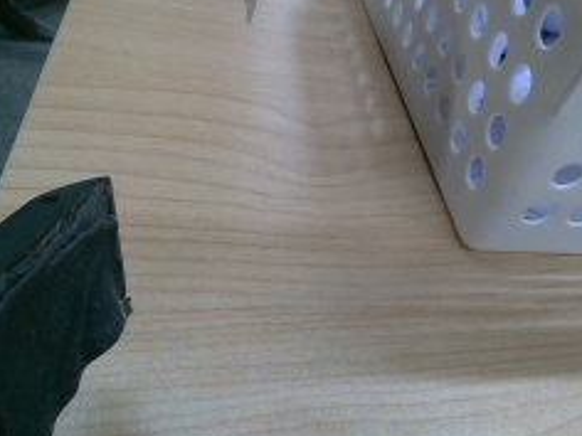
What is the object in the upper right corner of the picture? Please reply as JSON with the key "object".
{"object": "white plastic basket with holes"}
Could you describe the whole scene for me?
The camera looks down at a light, wood-grained surface that is mostly bare. A pale container with rounded holes stands on the right, and a dark, worn-looking piece pokes in from the lower left. A small grey tip is also just visible at the top edge.
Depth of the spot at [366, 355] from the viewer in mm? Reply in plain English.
The distance from the camera to the spot at [366, 355] is 132 millimeters.
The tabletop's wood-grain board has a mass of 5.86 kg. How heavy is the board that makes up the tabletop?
5.86 kg
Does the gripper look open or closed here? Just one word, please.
Open
